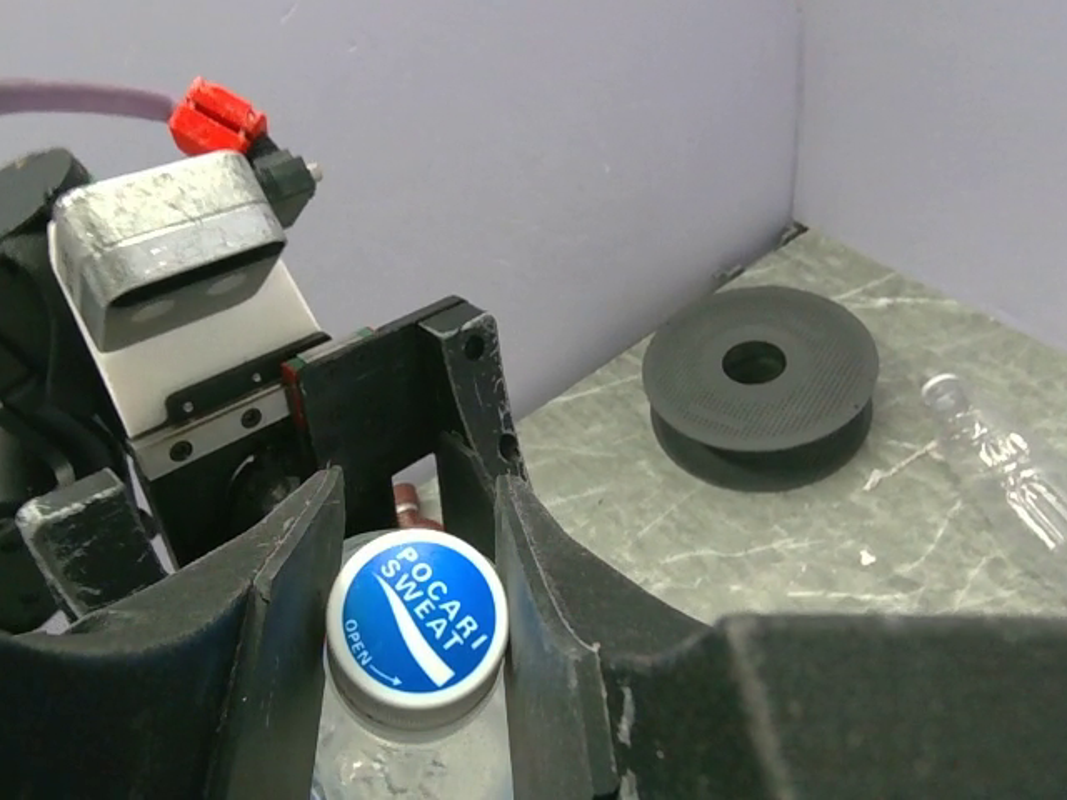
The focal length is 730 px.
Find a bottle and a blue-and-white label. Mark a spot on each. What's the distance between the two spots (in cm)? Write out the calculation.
Bottle: at (1064, 532), depth ≈ 54.4 cm
Blue-and-white label: at (420, 609), depth ≈ 11.8 cm
Difference across the image ≈ 47.9 cm
Depth difference = 54.4 - 11.8 = 42.6 cm
Straight-line distance = √(difference across the image² + depth difference²) = √(47.9² + 42.6²) = 64.1 cm
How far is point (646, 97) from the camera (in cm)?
67.3
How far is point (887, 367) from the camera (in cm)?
68.4
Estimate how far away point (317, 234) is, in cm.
59.9
